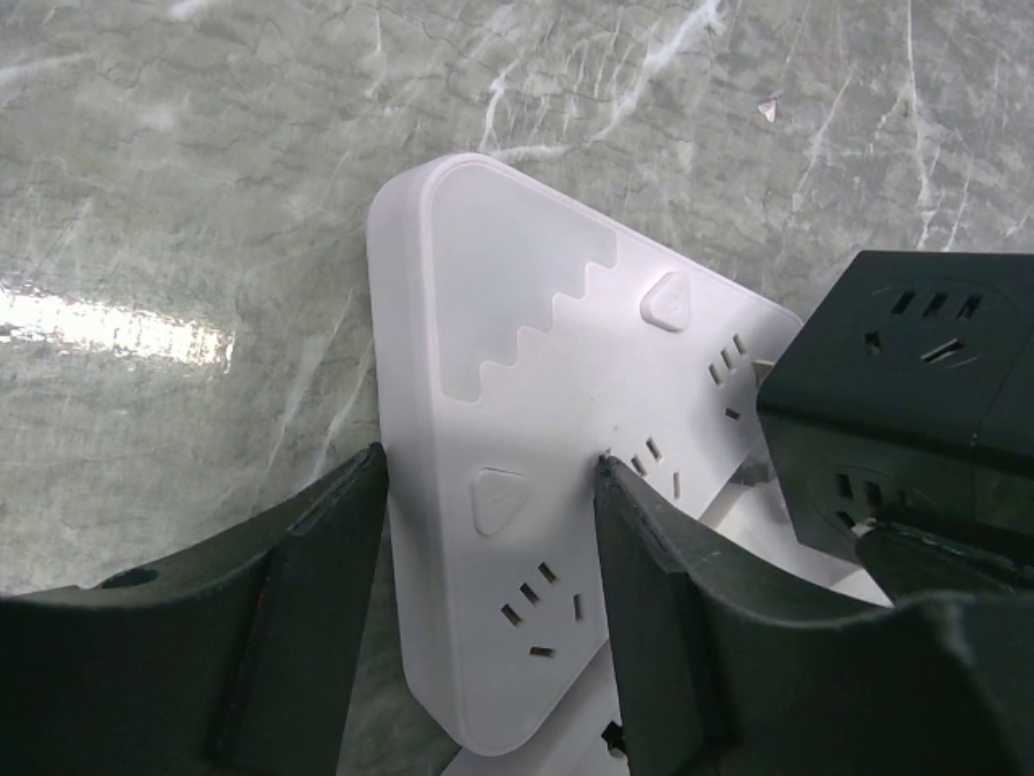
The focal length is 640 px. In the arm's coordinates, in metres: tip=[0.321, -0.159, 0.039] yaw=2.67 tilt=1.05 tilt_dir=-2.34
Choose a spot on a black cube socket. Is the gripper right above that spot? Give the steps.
Black cube socket: pixel (895, 408)
Going straight down, the gripper lands at: (489, 467)
Offset right in the image: about 0.060 m
Offset up in the image: about 0.013 m
Image right, in the arm's axes = (cos(yaw), sin(yaw)) = (cos(2.67), sin(2.67)) = (-0.891, 0.454)
Image up, in the arm's axes = (-sin(yaw), cos(yaw)) = (-0.454, -0.891)
Move = offset right * image right + offset up * image up = 0.060 * (-0.891, 0.454) + 0.013 * (-0.454, -0.891) = (-0.059, 0.016) m
Target = tip + move = (0.321, -0.159) + (-0.059, 0.016) = (0.262, -0.143) m
Distance to move = sqrt((-0.059)^2 + 0.016^2) = 0.061 m
Lined up (within 0.02 m)? 0.061 >= 0.02, so no
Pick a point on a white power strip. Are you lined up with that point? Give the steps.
White power strip: pixel (546, 340)
Going straight down, the gripper lands at: (489, 467)
Offset right in the image: about 0.007 m
Offset up in the image: about 0.028 m
Image right, in the arm's axes = (cos(yaw), sin(yaw)) = (cos(2.67), sin(2.67)) = (-0.891, 0.454)
Image up, in the arm's axes = (-sin(yaw), cos(yaw)) = (-0.454, -0.891)
Move = offset right * image right + offset up * image up = 0.007 * (-0.891, 0.454) + 0.028 * (-0.454, -0.891) = (-0.019, -0.022) m
Target = tip + move = (0.321, -0.159) + (-0.019, -0.022) = (0.302, -0.181) m
Distance to move = sqrt((-0.019)^2 + (-0.022)^2) = 0.029 m
Lined up (within 0.02 m)? 0.029 >= 0.02, so no
